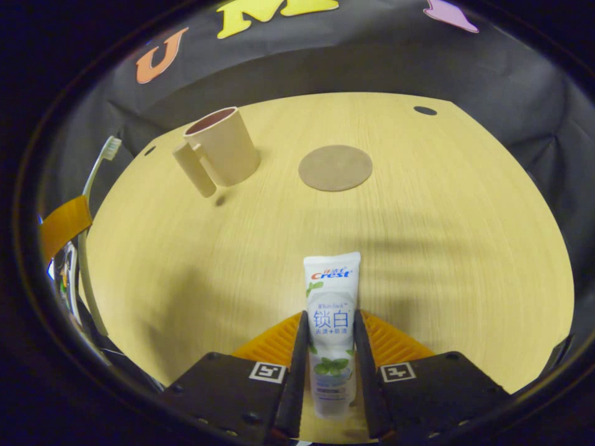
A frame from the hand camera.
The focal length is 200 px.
Camera-to-spot at pixel (x=457, y=314) range?
10.9 cm

I want to know how far the spot at pixel (x=277, y=137) is from the camera.
30.8 cm

What's the depth to the spot at pixel (x=265, y=247)?
19.1 cm

distance from camera to the white toothpaste tube seen at (x=332, y=291)?
13.5 cm

Tell me the distance between the white toothpaste tube seen at (x=332, y=291) and the spot at pixel (x=265, y=247).
8.4 cm

Does the spot at pixel (x=323, y=363) or the spot at pixel (x=299, y=254) sit farther from the camera?
the spot at pixel (x=299, y=254)

